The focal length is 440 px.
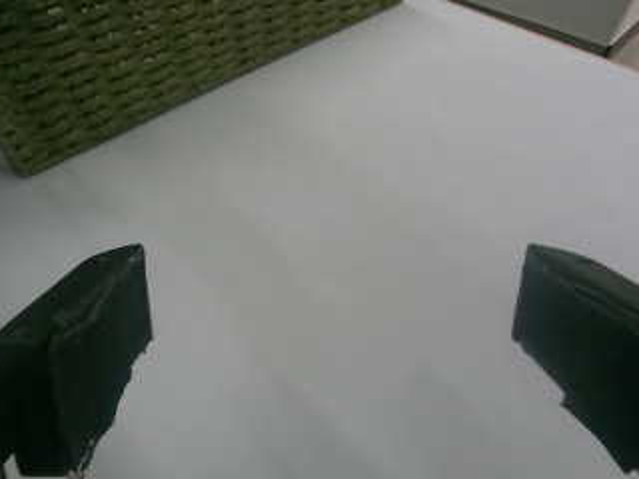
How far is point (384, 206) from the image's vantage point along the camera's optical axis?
10.44 inches

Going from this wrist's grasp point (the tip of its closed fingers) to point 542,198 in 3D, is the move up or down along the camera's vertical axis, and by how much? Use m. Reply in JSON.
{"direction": "up", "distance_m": 0.031}

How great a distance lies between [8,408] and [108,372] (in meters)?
0.02

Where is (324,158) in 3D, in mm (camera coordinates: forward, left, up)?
(291, -3, 54)

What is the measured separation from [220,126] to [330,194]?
10.4cm

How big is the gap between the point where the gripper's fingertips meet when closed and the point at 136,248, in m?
0.05

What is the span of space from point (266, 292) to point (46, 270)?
4.99 inches

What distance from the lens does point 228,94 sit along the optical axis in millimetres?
337

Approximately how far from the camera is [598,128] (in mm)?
309

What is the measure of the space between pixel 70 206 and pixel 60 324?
237mm

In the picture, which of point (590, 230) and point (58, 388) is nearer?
point (58, 388)

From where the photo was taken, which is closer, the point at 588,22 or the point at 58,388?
the point at 58,388

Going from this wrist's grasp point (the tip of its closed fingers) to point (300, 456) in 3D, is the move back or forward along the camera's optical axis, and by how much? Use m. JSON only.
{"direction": "forward", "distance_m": 0.067}

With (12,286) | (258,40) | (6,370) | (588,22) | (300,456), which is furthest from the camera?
(588,22)

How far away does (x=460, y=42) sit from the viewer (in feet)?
1.25

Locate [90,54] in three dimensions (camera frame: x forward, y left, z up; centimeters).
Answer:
(25.9, 14.2, 11.4)

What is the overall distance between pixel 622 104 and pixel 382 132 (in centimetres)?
17.7

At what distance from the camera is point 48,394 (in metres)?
0.06

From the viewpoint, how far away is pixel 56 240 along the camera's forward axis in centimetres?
24.8

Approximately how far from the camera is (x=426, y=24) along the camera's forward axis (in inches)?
15.79

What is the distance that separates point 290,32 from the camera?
0.36 m

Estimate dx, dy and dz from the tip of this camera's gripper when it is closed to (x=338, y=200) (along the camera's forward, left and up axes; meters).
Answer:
(0.156, -0.009, 0.030)

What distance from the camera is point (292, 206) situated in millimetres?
265

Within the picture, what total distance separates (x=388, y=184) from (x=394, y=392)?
131 mm

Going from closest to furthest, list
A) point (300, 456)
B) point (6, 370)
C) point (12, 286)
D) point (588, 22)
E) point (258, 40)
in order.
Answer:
point (6, 370) → point (300, 456) → point (12, 286) → point (258, 40) → point (588, 22)

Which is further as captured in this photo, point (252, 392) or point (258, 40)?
point (258, 40)

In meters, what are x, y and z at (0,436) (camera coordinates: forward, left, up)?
(0.059, 0.046, -0.028)
